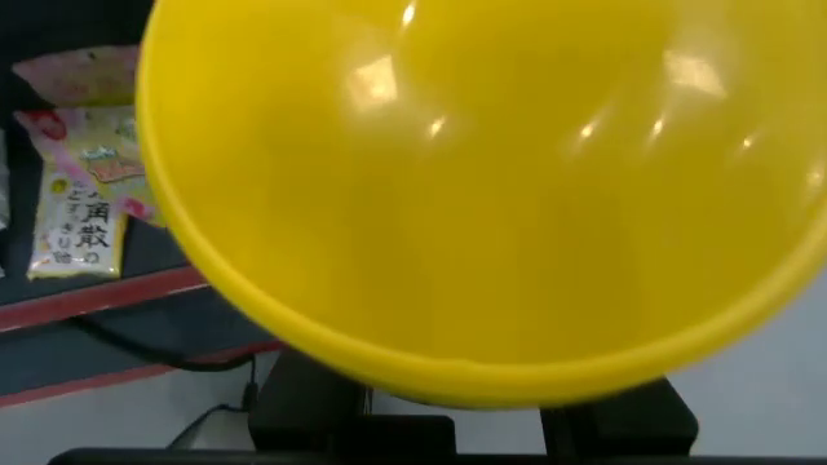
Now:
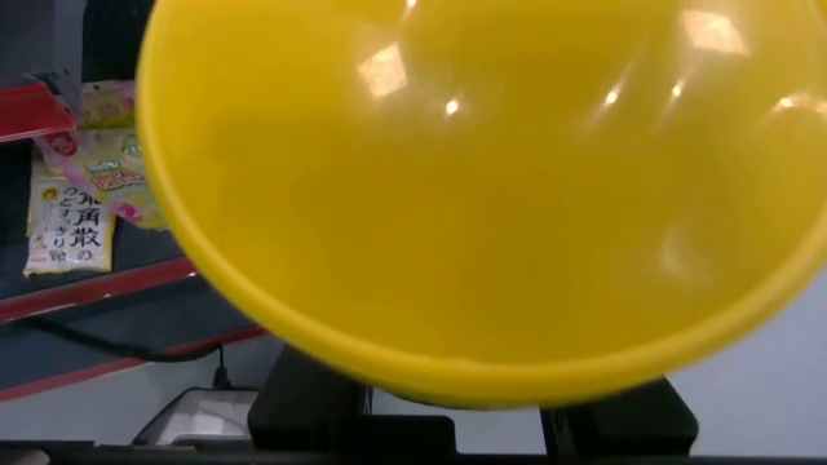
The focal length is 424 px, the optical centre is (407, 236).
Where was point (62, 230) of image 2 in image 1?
[68, 228]
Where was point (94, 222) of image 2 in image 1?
[104, 220]
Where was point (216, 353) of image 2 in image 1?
[248, 365]
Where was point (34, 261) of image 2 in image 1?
[37, 263]
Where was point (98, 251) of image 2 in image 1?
[106, 253]
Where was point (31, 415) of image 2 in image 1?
[66, 416]
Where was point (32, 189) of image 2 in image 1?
[43, 179]
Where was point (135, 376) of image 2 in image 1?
[167, 383]
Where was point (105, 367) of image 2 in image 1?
[136, 372]
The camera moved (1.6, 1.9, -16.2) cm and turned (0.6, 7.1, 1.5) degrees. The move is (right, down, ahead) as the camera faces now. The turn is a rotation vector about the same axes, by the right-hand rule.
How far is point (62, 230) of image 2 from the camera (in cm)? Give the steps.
Same point in image 1: (68, 228)
Lens distortion: small
Corrected for the turn = (68, 228) rotated by (-0.6, -7.1, -1.5) degrees = (-28, 242)
Parallax in x = -28 − 62 = -90 px
Pixels from centre = -28 − 407 = -435 px
Depth = (focal length × move right − pixels from centre × move ahead) / parallax = (424 × 1.6 − (-435) × (-16.2)) / (-90) = (678.4 − 7047) / (-90) = -6368.6 / (-90) = 70.8 cm
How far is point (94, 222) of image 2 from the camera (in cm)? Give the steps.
Same point in image 1: (104, 220)
Lens distortion: small
Corrected for the turn = (104, 220) rotated by (-0.6, -7.1, -1.5) degrees = (16, 233)
Parallax in x = 16 − 94 = -78 px
Pixels from centre = 16 − 407 = -391 px
Depth = (focal length × move right − pixels from centre × move ahead) / parallax = (424 × 1.6 − (-391) × (-16.2)) / (-78) = (678.4 − 6334.2) / (-78) = -5655.8 / (-78) = 72.5 cm
